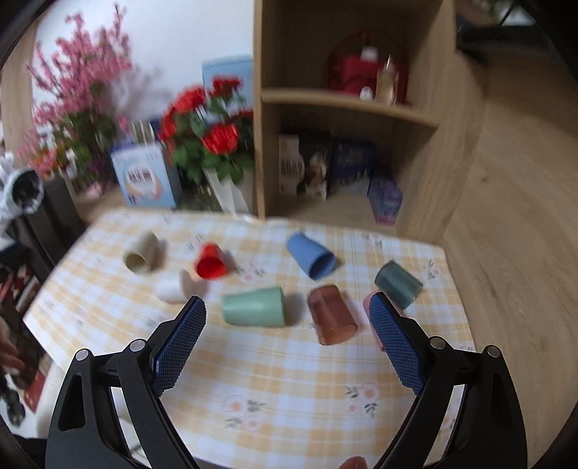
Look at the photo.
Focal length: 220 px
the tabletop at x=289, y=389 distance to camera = 0.297 m
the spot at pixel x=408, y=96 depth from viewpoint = 0.505 m
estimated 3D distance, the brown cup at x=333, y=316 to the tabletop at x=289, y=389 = 0.142 m
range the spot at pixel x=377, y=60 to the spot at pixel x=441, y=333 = 0.740 m
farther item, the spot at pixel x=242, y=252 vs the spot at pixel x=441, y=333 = the spot at pixel x=242, y=252
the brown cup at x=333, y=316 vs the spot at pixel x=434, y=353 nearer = the spot at pixel x=434, y=353
